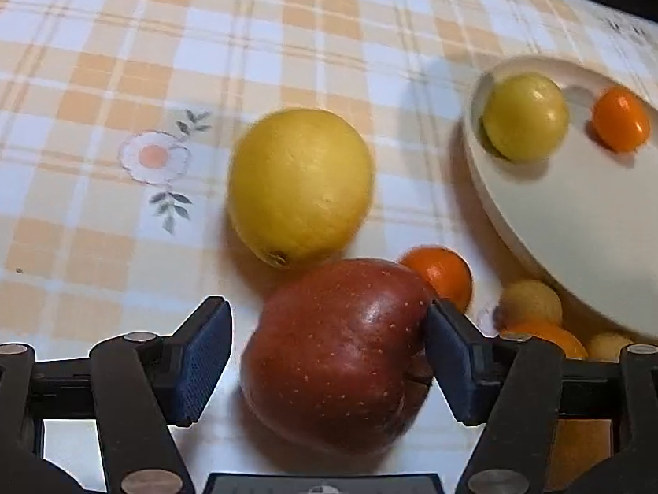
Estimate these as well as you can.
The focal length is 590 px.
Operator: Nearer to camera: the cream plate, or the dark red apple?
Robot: dark red apple
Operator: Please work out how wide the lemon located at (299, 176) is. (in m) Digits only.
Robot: 0.054
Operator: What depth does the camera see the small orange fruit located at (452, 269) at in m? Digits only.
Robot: 0.218
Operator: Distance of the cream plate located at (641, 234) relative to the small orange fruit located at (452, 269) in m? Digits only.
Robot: 0.159
